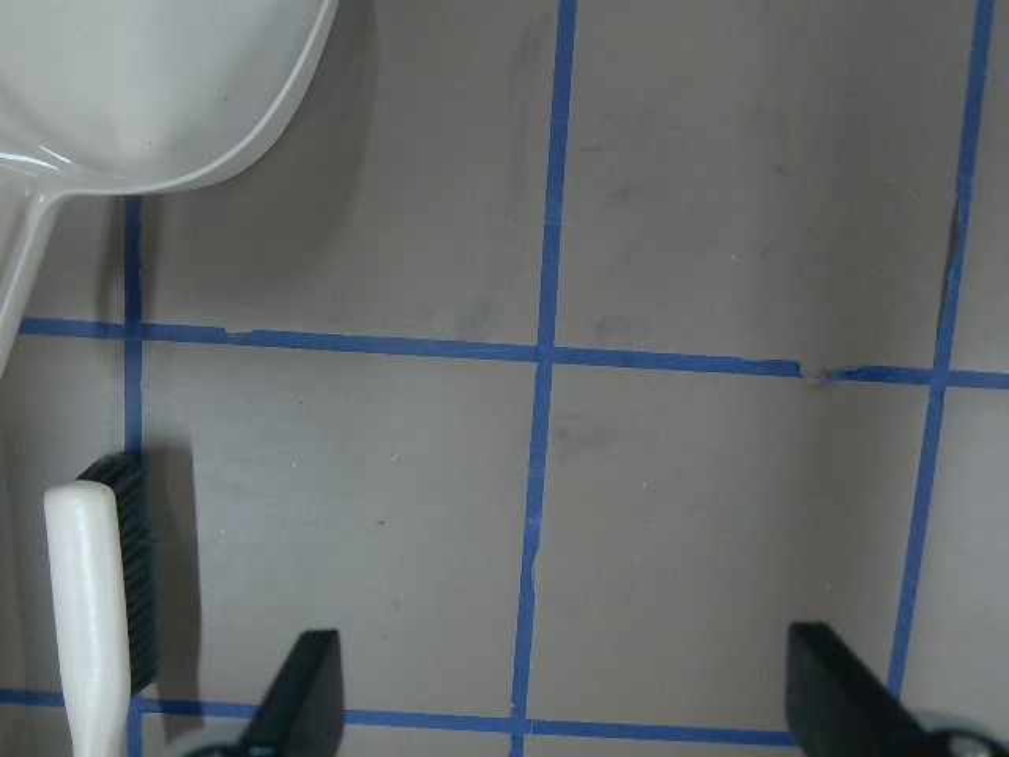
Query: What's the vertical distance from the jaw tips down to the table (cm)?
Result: 28.2 cm.
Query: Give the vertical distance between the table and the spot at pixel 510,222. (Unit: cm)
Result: 0.0 cm.
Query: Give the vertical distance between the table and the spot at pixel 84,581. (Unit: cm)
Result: 5.7 cm.
